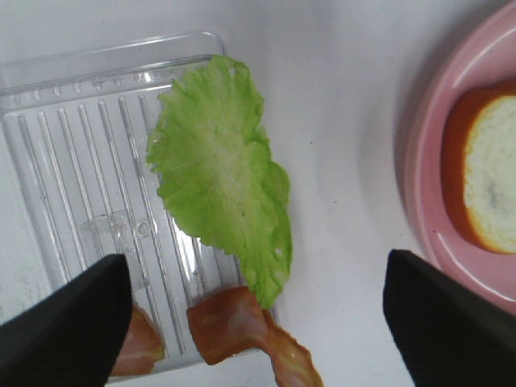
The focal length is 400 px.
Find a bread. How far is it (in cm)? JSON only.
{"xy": [479, 137], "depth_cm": 21.7}
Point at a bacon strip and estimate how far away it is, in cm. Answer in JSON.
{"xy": [230, 324], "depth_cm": 24.3}
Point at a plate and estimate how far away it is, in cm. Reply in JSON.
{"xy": [482, 60], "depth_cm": 22.6}
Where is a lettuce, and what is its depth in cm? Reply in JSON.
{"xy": [222, 189], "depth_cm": 20.5}
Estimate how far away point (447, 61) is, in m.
0.213
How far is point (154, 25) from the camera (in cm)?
21.8
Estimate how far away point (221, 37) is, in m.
0.222
